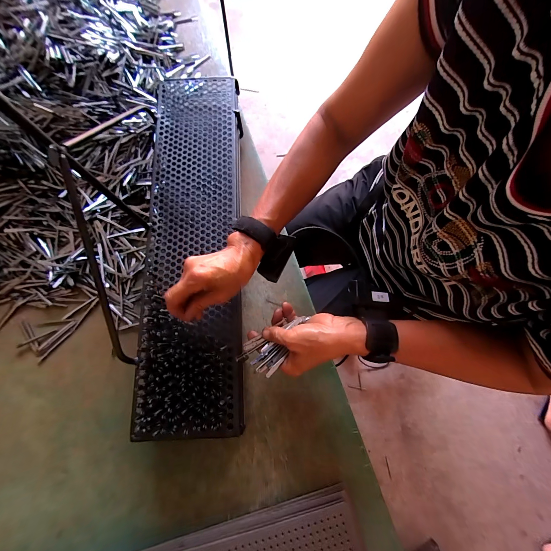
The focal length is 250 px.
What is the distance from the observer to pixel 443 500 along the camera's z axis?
80.6 centimetres

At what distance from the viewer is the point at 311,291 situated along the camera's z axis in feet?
1.620

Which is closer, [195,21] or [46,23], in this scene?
[46,23]

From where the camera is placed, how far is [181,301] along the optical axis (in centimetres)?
28.2

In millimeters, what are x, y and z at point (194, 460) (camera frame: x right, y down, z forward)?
(-121, 277, 373)

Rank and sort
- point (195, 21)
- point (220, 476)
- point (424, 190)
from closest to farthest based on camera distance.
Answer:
point (424, 190), point (220, 476), point (195, 21)

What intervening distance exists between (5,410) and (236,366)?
1.281 feet

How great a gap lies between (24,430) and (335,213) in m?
0.635

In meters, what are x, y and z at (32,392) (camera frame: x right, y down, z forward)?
(-0.395, 0.190, 0.405)

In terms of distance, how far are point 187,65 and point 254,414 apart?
28.61 inches

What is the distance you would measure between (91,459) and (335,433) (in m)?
0.374

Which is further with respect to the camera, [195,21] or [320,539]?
[195,21]

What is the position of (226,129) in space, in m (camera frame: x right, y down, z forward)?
(-0.087, -0.261, 0.445)

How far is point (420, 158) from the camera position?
241 mm

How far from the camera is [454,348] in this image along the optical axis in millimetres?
269

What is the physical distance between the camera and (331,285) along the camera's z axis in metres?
0.489

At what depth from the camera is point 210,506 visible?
14.06 inches

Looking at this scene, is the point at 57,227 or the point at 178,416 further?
the point at 57,227

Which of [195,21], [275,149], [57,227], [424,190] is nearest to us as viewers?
[424,190]

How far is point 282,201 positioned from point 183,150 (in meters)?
0.240

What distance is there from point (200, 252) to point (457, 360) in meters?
0.358

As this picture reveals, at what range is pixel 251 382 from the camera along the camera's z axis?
40.0 cm

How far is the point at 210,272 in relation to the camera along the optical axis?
28.1 centimetres
